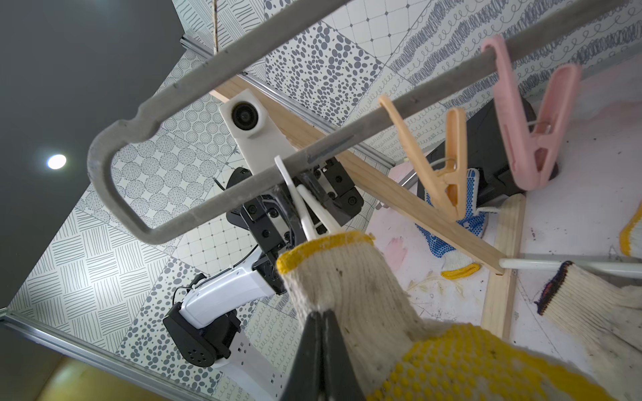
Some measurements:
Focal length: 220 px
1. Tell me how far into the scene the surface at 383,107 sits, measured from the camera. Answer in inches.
~4.3 inches.
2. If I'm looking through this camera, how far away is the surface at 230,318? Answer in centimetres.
~44.1 centimetres.
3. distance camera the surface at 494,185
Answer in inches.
~14.3 inches.
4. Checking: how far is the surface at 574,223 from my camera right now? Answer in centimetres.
~28.4 centimetres.
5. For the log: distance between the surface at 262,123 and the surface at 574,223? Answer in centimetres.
~39.4 centimetres.
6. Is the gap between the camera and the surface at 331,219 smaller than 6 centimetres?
No.
